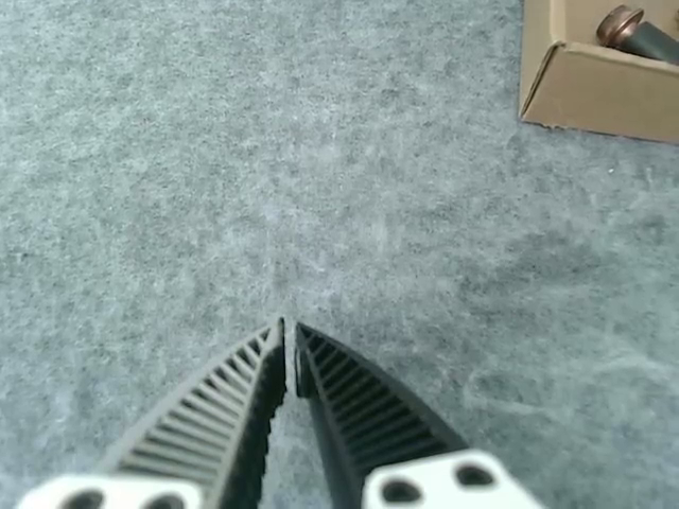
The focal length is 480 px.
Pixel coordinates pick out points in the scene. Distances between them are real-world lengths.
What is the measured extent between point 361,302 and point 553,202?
0.086 meters

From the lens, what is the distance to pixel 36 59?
0.228 m

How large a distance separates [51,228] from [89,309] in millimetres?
41

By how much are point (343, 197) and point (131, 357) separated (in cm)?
9.9

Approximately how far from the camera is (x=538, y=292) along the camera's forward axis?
0.571 feet

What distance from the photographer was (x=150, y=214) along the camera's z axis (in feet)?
0.634

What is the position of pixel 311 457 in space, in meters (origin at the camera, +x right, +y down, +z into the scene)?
(-0.009, 0.065, 0.155)

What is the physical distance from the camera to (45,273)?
0.185 m

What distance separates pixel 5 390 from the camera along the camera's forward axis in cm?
16.9

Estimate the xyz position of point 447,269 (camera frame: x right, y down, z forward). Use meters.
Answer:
(0.041, 0.005, 0.179)

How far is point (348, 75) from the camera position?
215 millimetres

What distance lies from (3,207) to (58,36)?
94 millimetres

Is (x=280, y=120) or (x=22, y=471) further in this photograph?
(x=280, y=120)

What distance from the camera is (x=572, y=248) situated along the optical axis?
0.180m

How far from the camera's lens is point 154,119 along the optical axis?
0.211 metres

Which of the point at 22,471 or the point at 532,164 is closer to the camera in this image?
the point at 22,471

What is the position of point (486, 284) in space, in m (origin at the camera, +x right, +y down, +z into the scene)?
(0.054, 0.010, 0.176)

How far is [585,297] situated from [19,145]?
9.43 inches

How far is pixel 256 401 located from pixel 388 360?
0.078 m

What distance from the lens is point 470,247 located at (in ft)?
0.596
